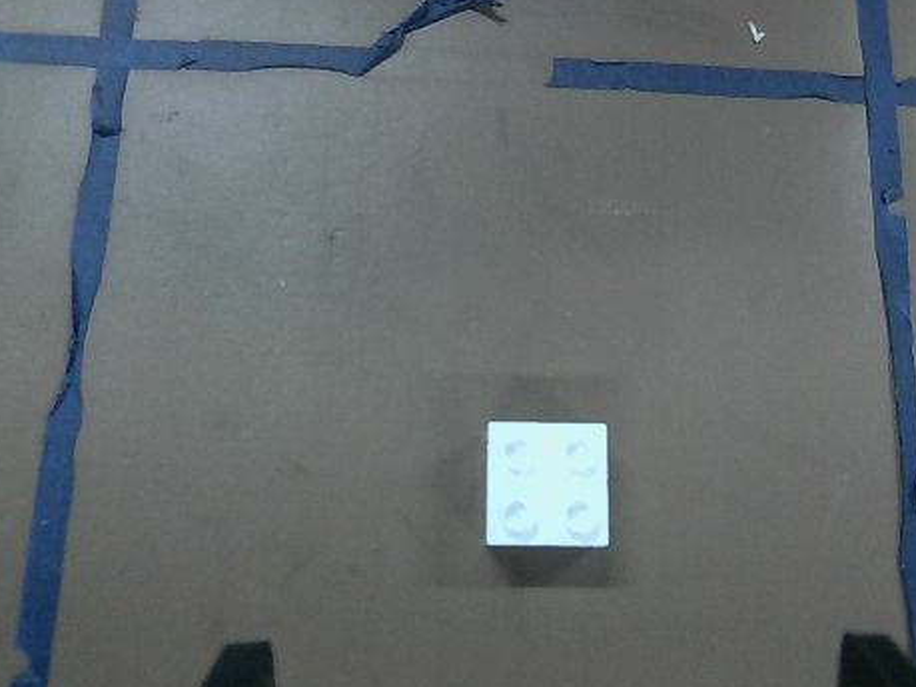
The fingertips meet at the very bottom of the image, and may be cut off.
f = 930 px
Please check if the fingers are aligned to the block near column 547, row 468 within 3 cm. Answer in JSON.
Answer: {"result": true}
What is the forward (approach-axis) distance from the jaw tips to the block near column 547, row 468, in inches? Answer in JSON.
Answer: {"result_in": 3.3}
